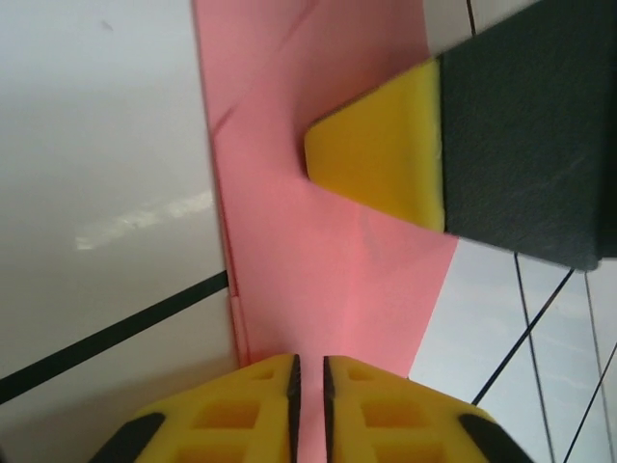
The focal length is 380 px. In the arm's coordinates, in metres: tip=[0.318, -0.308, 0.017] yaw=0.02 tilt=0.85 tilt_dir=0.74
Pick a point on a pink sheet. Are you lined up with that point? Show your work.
Pink sheet: pixel (333, 277)
Where the gripper would land if it went straight down: (288, 364)
Offset right in the image ≈ 0.015 m
Offset up in the image ≈ 0.023 m
Image right, in the arm's axes = (cos(yaw), sin(yaw)) = (cos(0.02), sin(0.02)) = (1.000, 0.020)
Image up, in the arm's axes = (-sin(yaw), cos(yaw)) = (-0.020, 1.000)
Move = offset right × image right + offset up × image up = 0.015 × (1.000, 0.020) + 0.023 × (-0.020, 1.000) = (0.015, 0.023) m
New position = tip + move = (0.318, -0.308) + (0.015, 0.023) = (0.333, -0.285) m
Length of the move = √(0.015² + 0.023²) = 0.027 m
Lined up (within 0.02 m)? 0.027 ≥ 0.02, so no
